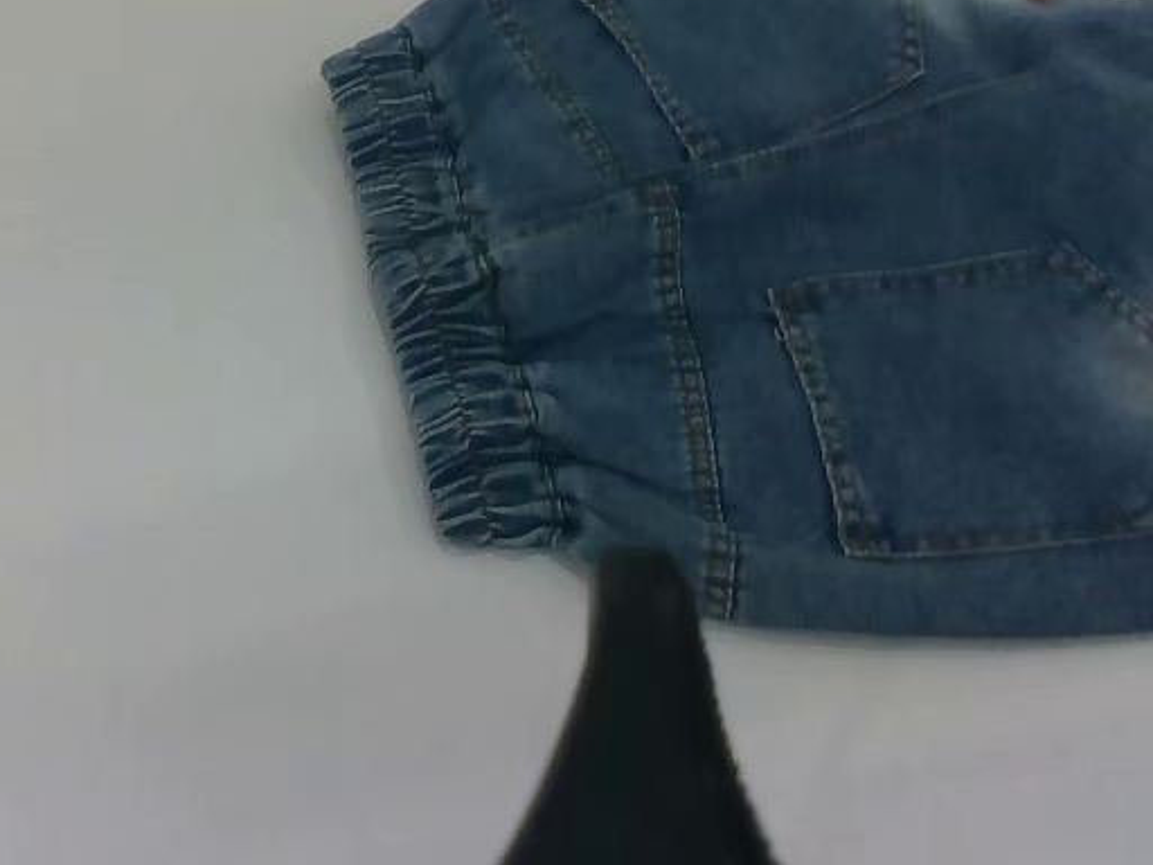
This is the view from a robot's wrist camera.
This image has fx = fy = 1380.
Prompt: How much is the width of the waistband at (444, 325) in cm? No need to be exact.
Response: ~4 cm

